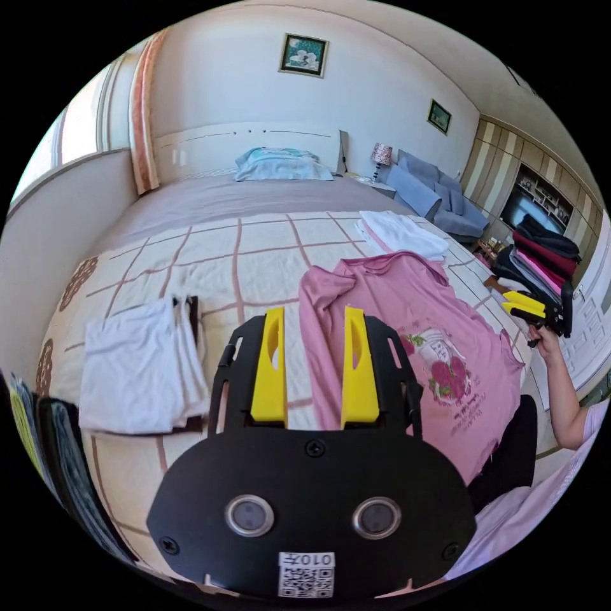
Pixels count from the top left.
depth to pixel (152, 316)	9.2 inches
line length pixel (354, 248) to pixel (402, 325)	12.0 inches
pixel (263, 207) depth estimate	28.2 inches
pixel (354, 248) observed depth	21.3 inches
